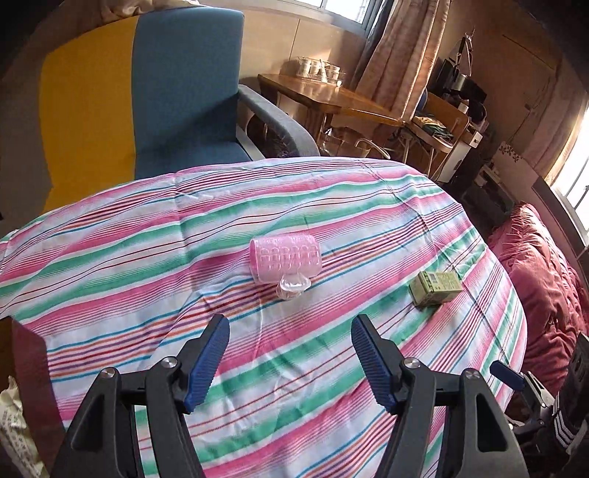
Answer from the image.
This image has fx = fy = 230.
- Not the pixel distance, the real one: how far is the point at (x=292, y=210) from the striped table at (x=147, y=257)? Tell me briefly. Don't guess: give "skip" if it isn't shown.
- ~7.0 inches
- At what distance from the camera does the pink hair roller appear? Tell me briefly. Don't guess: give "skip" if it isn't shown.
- I'd estimate 8.0 inches.
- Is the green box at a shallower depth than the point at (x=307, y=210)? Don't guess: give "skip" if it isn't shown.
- yes
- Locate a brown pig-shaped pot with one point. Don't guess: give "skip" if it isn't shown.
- skip
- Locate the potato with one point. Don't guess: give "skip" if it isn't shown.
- skip
